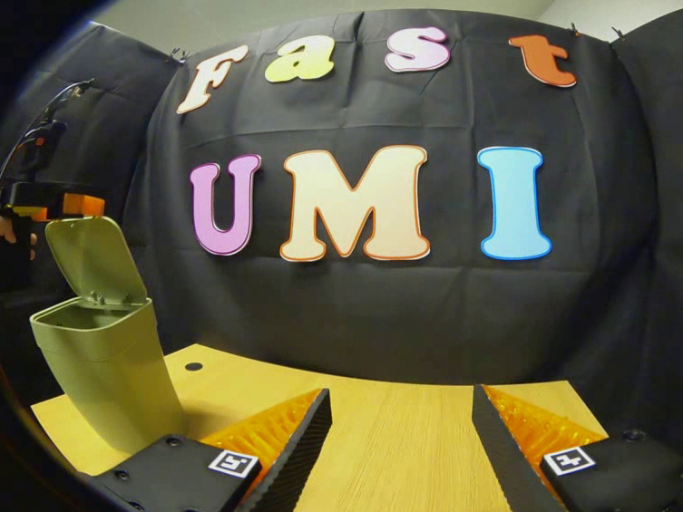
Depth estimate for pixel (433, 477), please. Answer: roughly 29.8 centimetres
